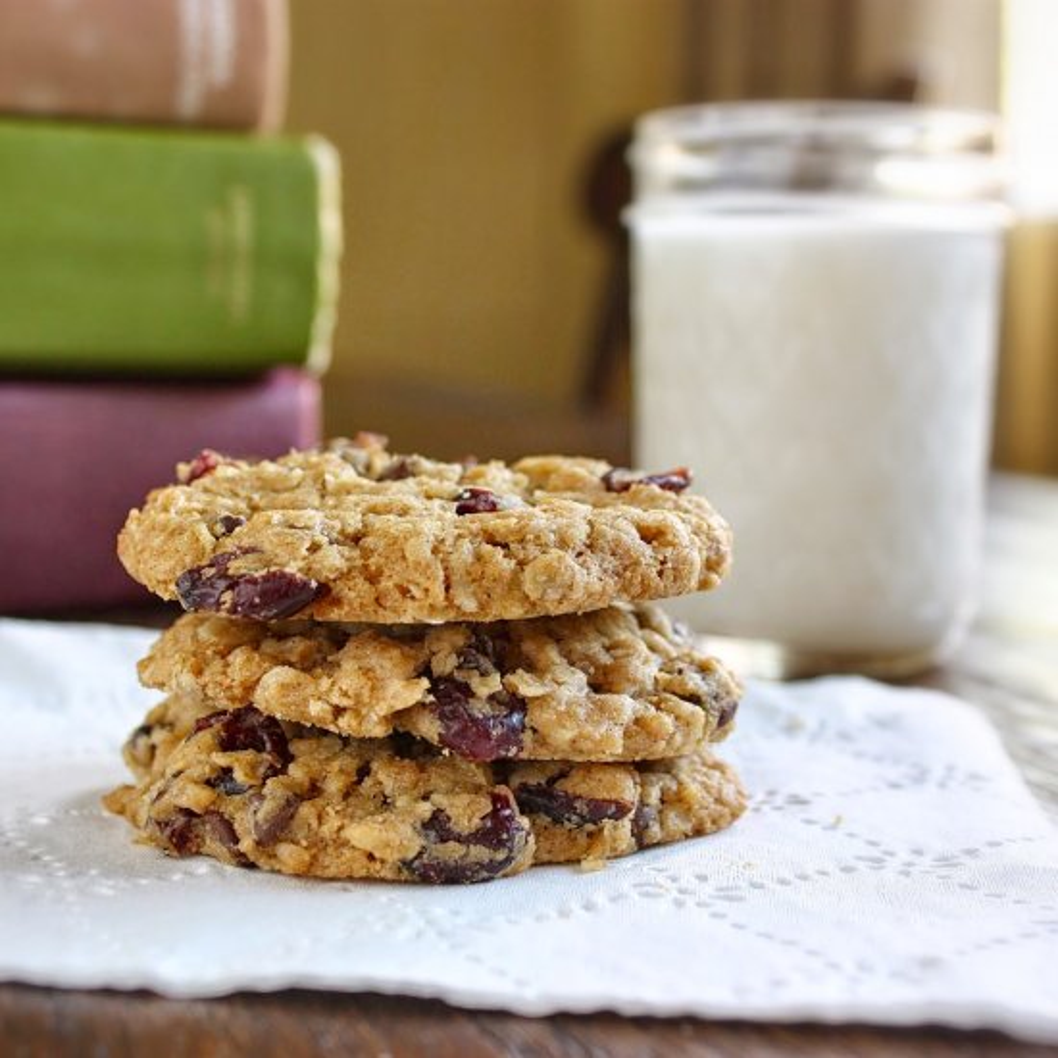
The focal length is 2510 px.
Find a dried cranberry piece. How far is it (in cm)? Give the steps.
Position in the image: (245, 589)
Endpoints: (176, 583), (326, 593)
Size in the image = √((326 − 176)² + (593 − 583)²) = 150 px
True size ≈ 1.9 cm
Depth = focal length × true size ÷ size in the image = 2510 × 1.9 ÷ 150 = 31.8 cm
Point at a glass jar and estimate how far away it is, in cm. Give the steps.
Position in the image: (822, 364)
Endpoints: (795, 102), (853, 668)
Size in the image = √((853 − 795)² + (668 − 102)²) = 569 px
True size ≈ 10.5 cm
Depth = focal length × true size ÷ size in the image = 2510 × 10.5 ÷ 569 = 46.3 cm
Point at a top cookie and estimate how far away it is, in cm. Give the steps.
Position in the image: (418, 539)
Endpoints: (118, 539), (730, 539)
Size in the image = 730 − 118 = 612 px
True size ≈ 7.9 cm
Depth = focal length × true size ÷ size in the image = 2510 × 7.9 ÷ 612 = 32.4 cm
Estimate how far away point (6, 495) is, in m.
0.504
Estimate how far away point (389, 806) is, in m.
0.321
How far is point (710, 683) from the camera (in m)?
0.341
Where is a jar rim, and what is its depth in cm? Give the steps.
Position in the image: (822, 151)
Endpoints: (629, 151), (1003, 154)
Size in the image = √((1003 − 629)² + (154 − 151)²) = 374 px
True size ≈ 6.9 cm
Depth = focal length × true size ÷ size in the image = 2510 × 6.9 ÷ 374 = 46.3 cm
